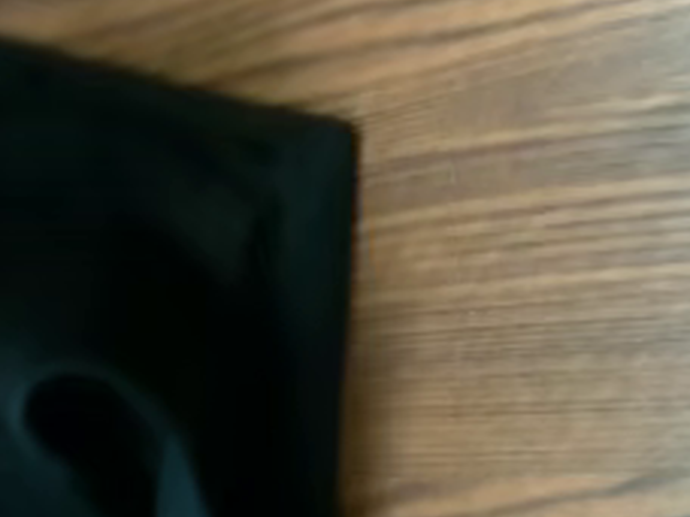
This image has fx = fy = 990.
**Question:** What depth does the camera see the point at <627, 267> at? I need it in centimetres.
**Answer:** ~22.8 centimetres

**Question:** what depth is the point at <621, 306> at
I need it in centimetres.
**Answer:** ~23.2 centimetres

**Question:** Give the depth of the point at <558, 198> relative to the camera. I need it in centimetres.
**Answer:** ~23.3 centimetres

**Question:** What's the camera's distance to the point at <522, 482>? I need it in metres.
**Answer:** ~0.266 metres

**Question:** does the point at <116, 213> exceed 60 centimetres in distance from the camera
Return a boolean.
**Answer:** False

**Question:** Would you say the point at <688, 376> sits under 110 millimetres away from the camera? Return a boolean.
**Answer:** False

